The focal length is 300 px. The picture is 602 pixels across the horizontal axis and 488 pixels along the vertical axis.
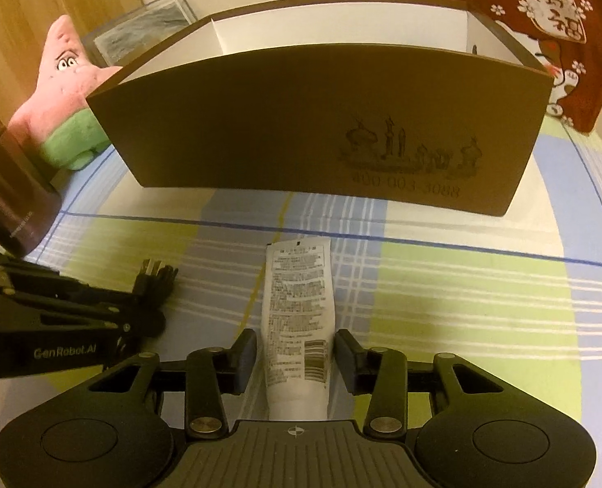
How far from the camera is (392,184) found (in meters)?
0.21

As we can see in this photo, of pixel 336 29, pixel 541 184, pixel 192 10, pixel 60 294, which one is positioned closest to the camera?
pixel 60 294

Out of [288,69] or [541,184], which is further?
[541,184]

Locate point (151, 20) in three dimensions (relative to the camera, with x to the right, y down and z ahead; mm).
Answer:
(-275, -429, 411)

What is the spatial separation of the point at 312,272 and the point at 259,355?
0.187 feet

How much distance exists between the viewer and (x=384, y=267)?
0.625 feet

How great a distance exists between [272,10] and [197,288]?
0.35 meters

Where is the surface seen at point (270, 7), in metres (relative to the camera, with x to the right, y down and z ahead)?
(-0.037, -0.306, 0.306)

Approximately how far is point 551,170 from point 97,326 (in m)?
0.37

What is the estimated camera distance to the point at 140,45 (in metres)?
0.42

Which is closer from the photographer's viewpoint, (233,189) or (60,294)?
(60,294)

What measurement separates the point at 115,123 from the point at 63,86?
188mm

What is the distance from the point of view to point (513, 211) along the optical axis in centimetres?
19.7

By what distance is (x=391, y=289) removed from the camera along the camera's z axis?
0.18 m

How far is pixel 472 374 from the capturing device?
7.3 cm

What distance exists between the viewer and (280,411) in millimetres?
119

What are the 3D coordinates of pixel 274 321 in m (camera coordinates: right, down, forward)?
(-0.013, 0.038, 0.145)

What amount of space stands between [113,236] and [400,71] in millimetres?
273

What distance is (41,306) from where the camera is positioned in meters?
0.10

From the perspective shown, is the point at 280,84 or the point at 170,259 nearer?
the point at 280,84

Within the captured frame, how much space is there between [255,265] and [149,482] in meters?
0.17

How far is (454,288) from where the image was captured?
6.80 inches

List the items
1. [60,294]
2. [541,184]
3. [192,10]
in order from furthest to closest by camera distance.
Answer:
[192,10]
[541,184]
[60,294]
